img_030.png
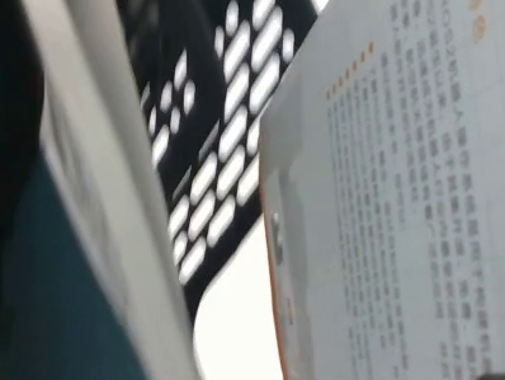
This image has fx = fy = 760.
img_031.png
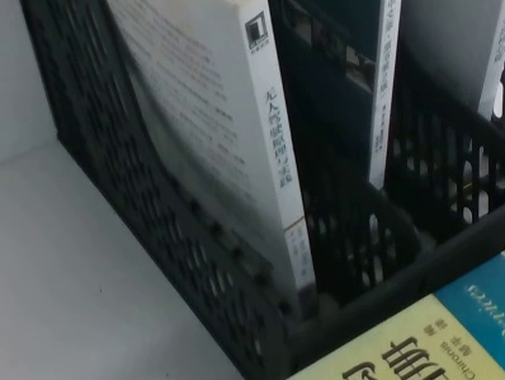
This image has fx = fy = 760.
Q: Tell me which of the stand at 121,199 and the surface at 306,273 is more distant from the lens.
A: the stand at 121,199
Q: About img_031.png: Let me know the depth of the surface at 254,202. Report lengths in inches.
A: roughly 14.3 inches
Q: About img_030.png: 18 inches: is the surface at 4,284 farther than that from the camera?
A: no
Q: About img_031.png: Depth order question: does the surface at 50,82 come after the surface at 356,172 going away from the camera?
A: yes
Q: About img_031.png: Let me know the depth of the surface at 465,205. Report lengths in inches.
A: roughly 19.0 inches
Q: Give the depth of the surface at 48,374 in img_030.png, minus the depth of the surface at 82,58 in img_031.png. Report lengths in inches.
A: -6.1 inches
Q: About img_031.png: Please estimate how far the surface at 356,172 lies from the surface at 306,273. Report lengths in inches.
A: roughly 2.4 inches
